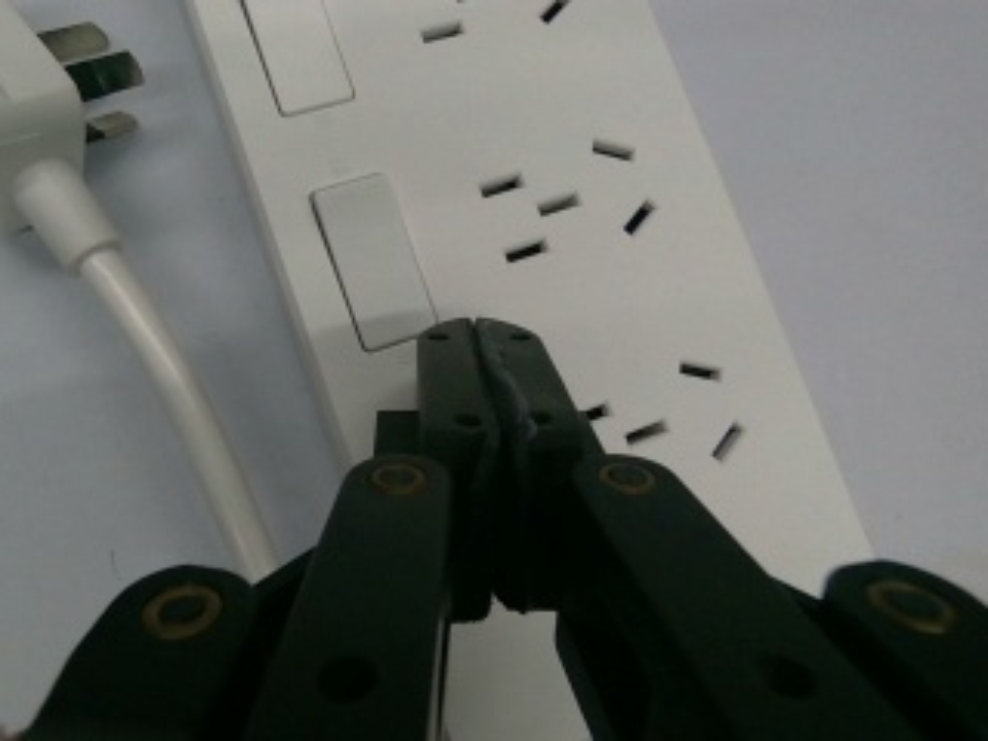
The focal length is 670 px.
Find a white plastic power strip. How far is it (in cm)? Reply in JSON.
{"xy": [477, 162], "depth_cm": 12.2}
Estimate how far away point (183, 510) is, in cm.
12.8
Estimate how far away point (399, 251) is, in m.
0.116
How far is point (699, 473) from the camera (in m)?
0.119
